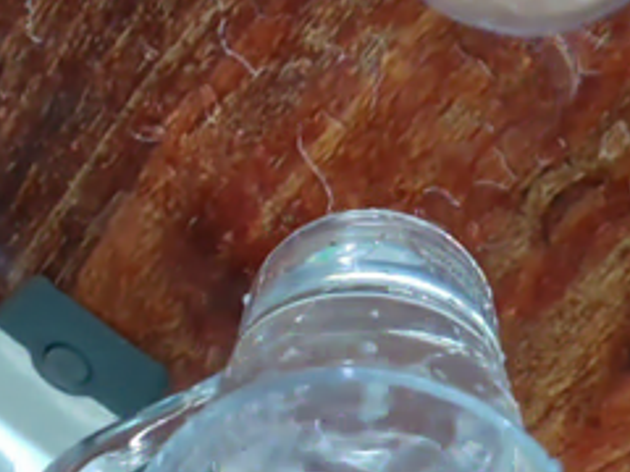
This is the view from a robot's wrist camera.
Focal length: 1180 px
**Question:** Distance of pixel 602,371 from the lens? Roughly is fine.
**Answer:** Looks like 47 cm.

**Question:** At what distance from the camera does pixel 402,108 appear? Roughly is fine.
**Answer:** I'd say 44 cm.

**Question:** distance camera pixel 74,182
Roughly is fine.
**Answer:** 49 cm from the camera.

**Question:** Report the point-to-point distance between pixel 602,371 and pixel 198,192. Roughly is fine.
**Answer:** Close to 18 cm.

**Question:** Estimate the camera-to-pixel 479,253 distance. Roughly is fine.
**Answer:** That's 46 cm.

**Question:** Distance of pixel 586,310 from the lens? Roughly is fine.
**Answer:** Roughly 46 cm.

